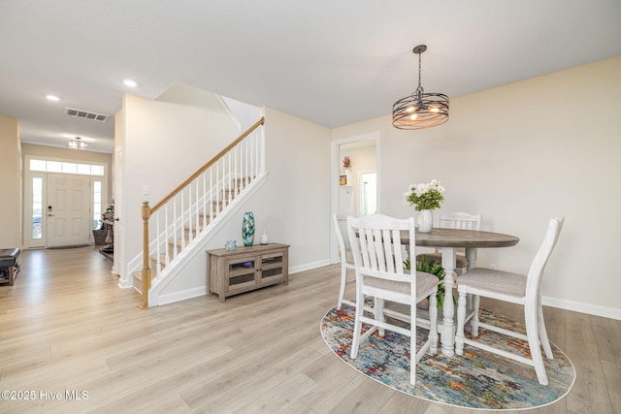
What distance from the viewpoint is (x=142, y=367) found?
6.01 feet

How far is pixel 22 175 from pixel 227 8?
7.83m

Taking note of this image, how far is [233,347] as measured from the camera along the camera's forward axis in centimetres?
211

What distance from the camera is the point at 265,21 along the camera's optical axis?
216 cm

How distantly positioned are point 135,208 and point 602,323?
5.43 meters

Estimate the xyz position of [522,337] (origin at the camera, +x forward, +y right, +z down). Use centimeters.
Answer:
(193, 151, 93)

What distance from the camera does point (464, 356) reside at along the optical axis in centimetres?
202

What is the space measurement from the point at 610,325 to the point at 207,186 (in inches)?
203

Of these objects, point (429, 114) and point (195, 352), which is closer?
point (195, 352)

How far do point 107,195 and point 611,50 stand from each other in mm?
10172

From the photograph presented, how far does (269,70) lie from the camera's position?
2943mm

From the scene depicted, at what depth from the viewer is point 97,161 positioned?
7629mm

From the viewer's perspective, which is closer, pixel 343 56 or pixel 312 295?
pixel 343 56

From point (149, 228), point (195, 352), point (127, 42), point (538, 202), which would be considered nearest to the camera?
point (195, 352)

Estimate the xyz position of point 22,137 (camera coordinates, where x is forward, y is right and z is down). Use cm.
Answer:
(612, -652, -158)

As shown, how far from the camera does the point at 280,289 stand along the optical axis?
355cm

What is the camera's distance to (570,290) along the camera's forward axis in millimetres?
2883

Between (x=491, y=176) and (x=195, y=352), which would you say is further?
(x=491, y=176)

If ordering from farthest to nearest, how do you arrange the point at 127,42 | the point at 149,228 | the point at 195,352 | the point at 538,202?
the point at 149,228 > the point at 538,202 > the point at 127,42 > the point at 195,352

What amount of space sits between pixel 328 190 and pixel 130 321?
11.6ft

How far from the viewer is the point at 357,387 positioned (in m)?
1.67

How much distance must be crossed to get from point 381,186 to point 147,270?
135 inches

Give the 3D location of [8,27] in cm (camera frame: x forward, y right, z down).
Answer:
(227, -254, -151)
